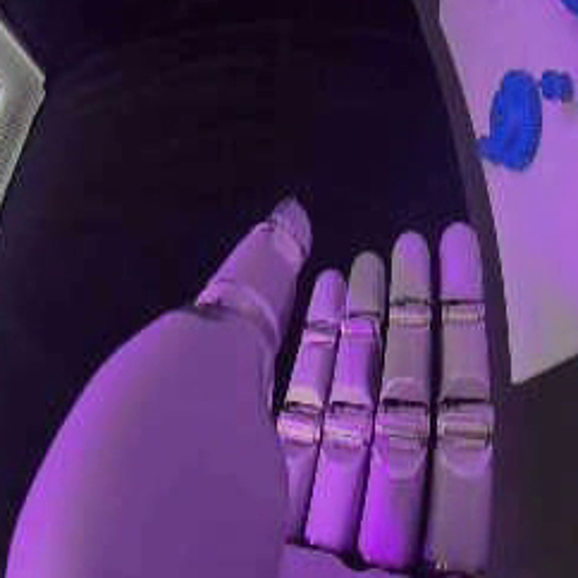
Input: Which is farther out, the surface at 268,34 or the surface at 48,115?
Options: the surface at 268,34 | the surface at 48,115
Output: the surface at 48,115
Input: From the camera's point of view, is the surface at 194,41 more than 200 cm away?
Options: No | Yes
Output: No
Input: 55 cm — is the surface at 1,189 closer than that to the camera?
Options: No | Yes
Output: No
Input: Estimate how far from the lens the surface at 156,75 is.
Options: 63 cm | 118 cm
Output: 118 cm
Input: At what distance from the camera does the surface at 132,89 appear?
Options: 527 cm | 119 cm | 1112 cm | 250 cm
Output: 119 cm
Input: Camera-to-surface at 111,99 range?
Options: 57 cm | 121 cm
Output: 121 cm
